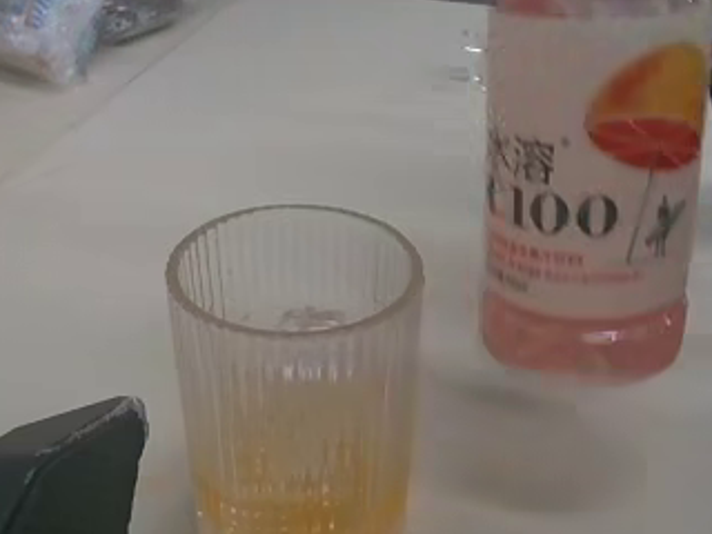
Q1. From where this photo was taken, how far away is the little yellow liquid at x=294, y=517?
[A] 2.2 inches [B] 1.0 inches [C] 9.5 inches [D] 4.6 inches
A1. [C] 9.5 inches

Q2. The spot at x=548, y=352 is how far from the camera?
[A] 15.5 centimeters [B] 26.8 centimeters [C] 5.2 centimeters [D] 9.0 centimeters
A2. [B] 26.8 centimeters

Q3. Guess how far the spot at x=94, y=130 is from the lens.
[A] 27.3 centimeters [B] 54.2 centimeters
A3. [B] 54.2 centimeters

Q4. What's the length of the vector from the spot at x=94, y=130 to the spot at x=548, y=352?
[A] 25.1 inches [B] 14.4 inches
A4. [B] 14.4 inches

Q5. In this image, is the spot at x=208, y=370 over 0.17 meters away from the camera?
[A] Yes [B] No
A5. [A] Yes

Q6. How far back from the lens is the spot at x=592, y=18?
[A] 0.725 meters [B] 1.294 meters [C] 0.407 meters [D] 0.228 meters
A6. [D] 0.228 meters

